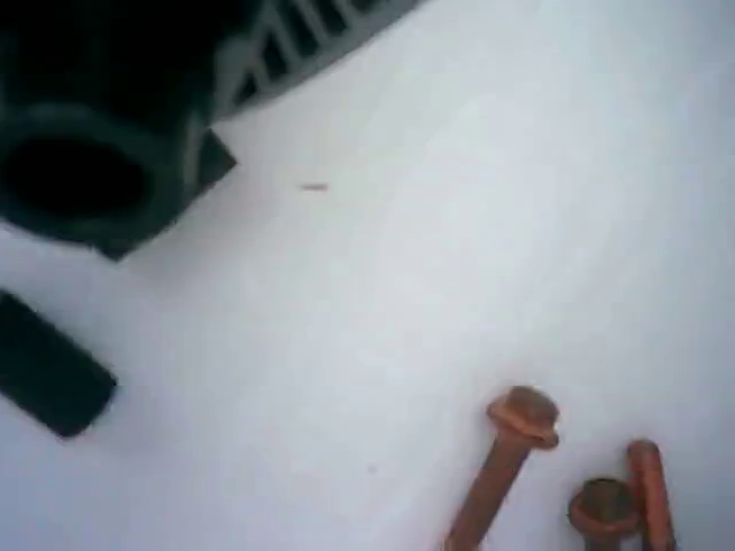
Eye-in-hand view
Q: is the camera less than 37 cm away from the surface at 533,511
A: Yes
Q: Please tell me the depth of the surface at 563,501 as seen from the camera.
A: 22.5 cm
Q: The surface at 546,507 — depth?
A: 22.5 cm
